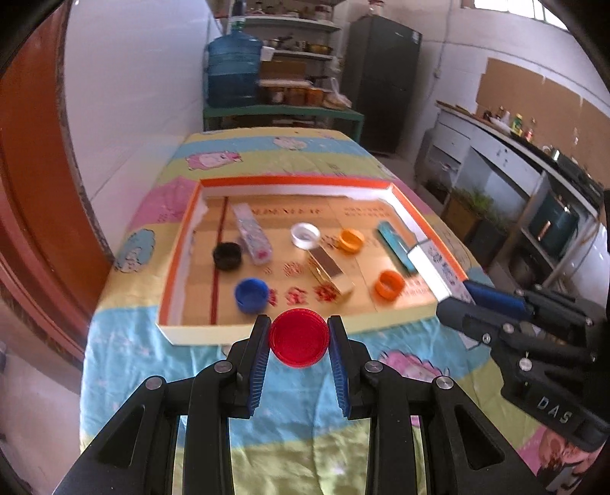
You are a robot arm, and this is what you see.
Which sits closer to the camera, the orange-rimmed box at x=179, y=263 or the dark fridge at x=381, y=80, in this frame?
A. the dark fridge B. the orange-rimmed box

B

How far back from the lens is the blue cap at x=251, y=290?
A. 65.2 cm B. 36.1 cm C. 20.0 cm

C

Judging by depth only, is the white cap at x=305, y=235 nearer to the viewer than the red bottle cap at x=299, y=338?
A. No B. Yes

A

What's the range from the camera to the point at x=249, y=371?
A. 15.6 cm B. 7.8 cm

B

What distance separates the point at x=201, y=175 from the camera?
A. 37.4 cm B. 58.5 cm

A

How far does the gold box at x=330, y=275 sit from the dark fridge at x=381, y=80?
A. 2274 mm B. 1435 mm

A

